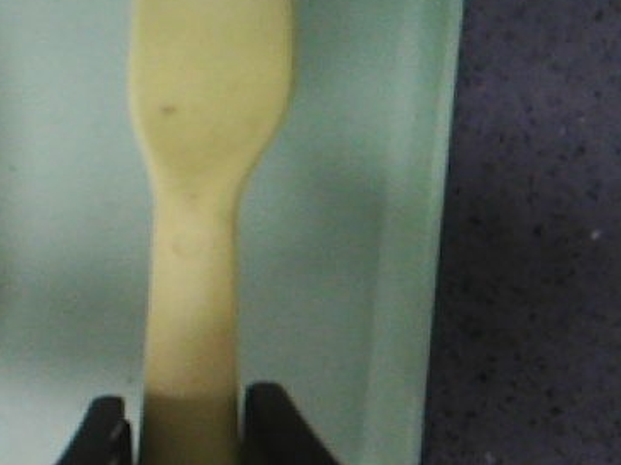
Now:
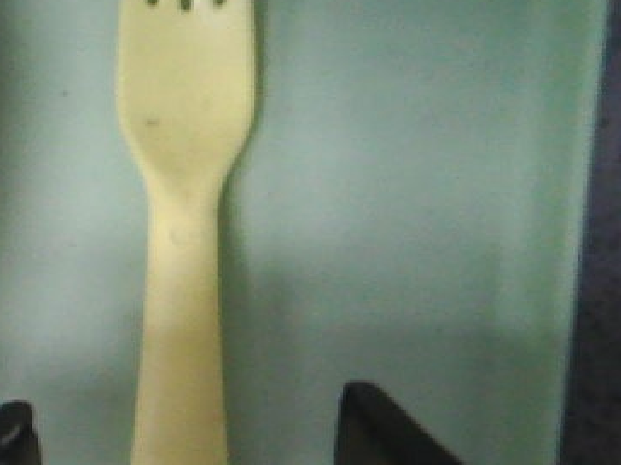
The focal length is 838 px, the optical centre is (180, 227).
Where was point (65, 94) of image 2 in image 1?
[11, 172]
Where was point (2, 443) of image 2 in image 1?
on the gripper
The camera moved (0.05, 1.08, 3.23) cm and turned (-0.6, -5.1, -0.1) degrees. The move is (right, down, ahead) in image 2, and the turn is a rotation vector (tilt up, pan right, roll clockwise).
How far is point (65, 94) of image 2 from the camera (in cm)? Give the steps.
In image 1: (11, 172)
Lens distortion: small
Without the rotation = (11, 172) rotated by (0.6, 5.1, 0.1) degrees = (87, 164)
Disparity in y = 164 − 94 = 70 px
Pixels from centre = 164 − 227 = -63 px
Depth = (focal length × move down − pixels from centre × move ahead) ÷ disparity = (838 × 1.08 − (-63) × 3.23) ÷ 70 = (905.04 − (-203.49)) ÷ 70 = 1108.53 ÷ 70 = 15.8 cm
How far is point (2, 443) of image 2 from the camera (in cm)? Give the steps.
In image 1: it moves with the camera, so can't triangulate
Depth ≈ 9.8 cm
